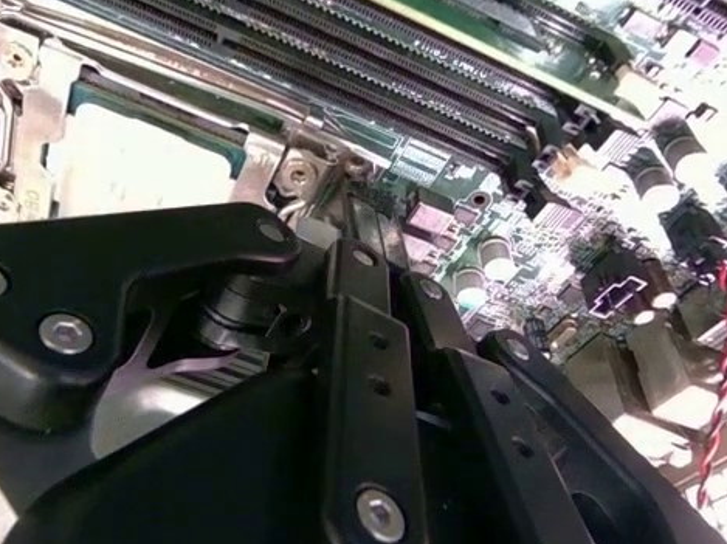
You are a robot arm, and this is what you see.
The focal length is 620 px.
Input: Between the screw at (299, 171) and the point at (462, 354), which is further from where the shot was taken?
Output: The screw at (299, 171).
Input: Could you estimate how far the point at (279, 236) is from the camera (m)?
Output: ~0.117 metres.
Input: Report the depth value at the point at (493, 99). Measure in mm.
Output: ~134 millimetres.
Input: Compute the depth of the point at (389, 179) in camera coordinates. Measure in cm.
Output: ~15.3 centimetres.
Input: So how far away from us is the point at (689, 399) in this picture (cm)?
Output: ~16.4 centimetres.
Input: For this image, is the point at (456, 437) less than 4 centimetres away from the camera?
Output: No.
